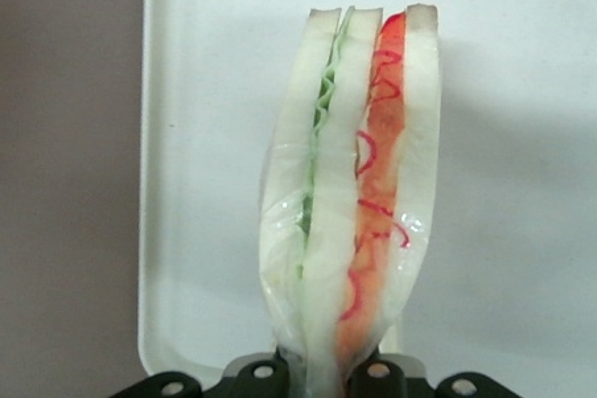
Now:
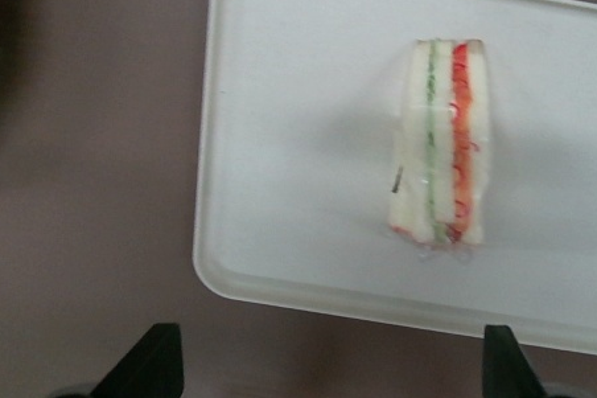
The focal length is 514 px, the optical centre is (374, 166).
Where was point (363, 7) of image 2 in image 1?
[369, 3]
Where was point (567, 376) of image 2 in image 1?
out of view
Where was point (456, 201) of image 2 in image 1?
moved
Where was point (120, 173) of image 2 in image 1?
[41, 232]
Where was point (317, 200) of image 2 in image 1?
hidden
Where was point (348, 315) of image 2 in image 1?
out of view
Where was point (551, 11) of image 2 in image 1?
out of view
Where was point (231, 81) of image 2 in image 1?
[183, 109]
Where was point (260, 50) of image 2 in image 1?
[222, 67]
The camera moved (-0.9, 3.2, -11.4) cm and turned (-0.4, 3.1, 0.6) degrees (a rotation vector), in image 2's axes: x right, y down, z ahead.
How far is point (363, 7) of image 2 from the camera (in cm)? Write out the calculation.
Same point in image 1: (369, 3)
Lens distortion: small
Without the rotation = (369, 3) rotated by (0.4, -3.1, -0.6) degrees = (339, -1)
Parallax in x = 339 − 363 = -24 px
Pixels from centre = 339 − 374 = -35 px
Depth = (focal length × move right − pixels from centre × move ahead) ÷ parallax = (514 × (-0.9) − (-35) × (-11.4)) ÷ (-24) = (-462.6 − 399) ÷ (-24) = -861.6 ÷ (-24) = 35.9 cm
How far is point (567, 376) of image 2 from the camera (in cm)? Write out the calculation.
Same point in image 1: out of view, so can't triangulate
Depth ≈ 43.7 cm
